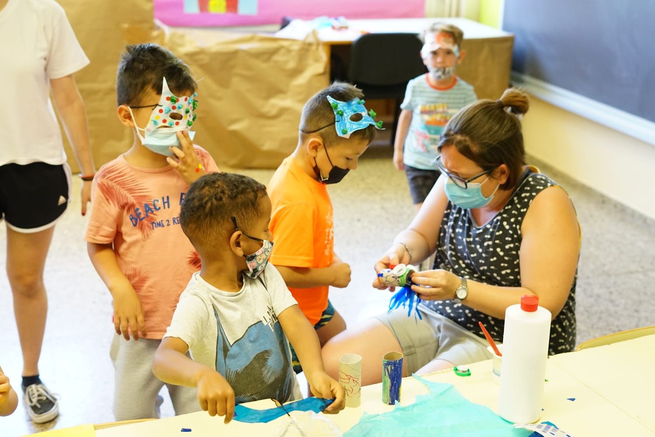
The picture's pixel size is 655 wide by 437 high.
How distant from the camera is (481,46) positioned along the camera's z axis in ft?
15.2

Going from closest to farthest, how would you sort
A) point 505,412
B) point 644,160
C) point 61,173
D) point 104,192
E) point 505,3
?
point 505,412 → point 104,192 → point 61,173 → point 644,160 → point 505,3

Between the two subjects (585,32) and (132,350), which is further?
(585,32)

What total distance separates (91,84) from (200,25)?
3.52 feet

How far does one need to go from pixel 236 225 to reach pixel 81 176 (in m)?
1.00

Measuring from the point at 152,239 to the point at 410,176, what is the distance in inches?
65.7

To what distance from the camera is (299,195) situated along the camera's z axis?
178 cm

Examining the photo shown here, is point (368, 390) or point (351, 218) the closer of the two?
point (368, 390)

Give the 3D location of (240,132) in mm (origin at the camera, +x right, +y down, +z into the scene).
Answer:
(-572, -566, 4469)

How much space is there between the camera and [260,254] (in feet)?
4.58

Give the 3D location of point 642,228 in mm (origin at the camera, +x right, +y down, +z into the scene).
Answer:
(1760, 57, 3785)

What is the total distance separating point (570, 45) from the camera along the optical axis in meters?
4.19

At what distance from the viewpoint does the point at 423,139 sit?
123 inches

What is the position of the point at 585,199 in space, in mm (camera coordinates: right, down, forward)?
(1585, -117, 4156)

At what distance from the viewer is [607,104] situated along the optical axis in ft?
12.8

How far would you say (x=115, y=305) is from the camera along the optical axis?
5.45 ft

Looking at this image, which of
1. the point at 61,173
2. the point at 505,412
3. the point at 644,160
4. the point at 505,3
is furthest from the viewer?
the point at 505,3

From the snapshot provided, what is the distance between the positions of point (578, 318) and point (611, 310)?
0.61ft

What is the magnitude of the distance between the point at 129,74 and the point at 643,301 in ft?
8.10

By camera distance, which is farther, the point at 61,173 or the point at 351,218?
the point at 351,218

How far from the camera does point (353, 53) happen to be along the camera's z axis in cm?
430

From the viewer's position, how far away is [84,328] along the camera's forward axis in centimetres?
283

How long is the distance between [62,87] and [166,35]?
7.31 feet
